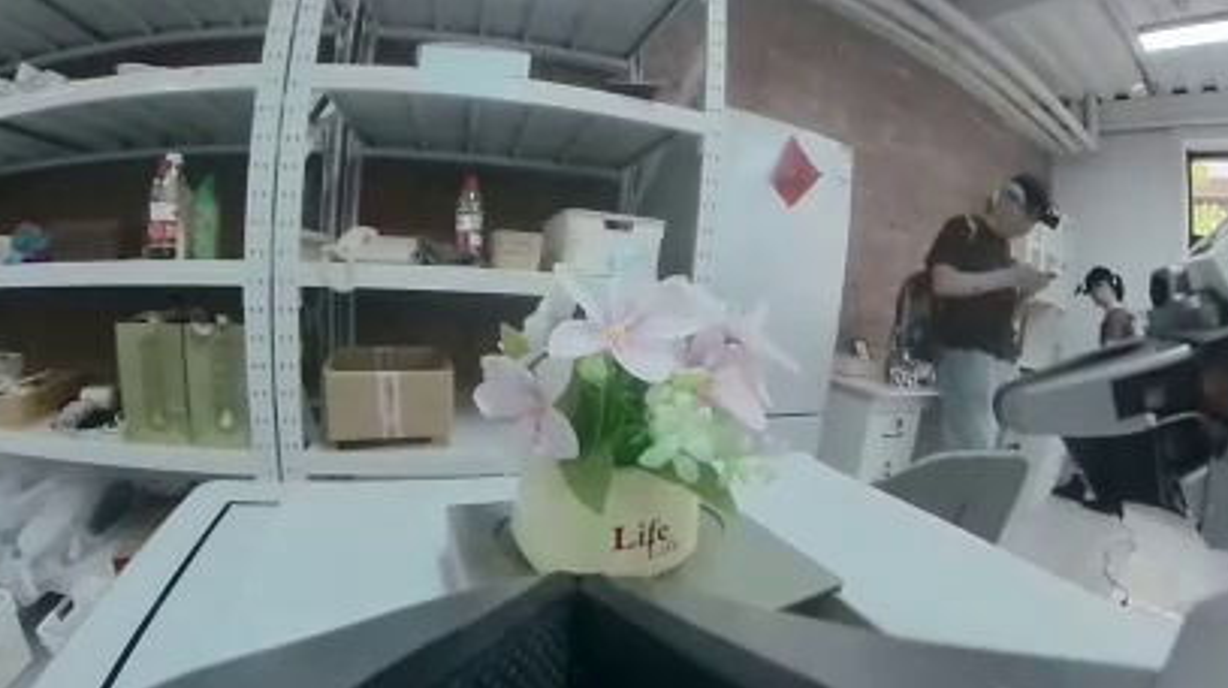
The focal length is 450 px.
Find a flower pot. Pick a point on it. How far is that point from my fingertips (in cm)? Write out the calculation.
Where the fingertips would meet: pixel (590, 566), depth ≈ 11.0 cm
Flower pot: pixel (607, 529), depth ≈ 25.3 cm
Ahead = object depth − fingertip depth = 25.3 − 11.0 = 14.3 cm
Right of the fingertips ≈ 2.0 cm
Down from the fingertips ≈ 4.7 cm
Total distance = √(ahead² + right² + down²) = √(14.3² + 2.0² + 4.7²) = 15.2 cm
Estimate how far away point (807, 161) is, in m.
1.155
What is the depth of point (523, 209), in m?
1.592
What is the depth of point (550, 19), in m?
1.265
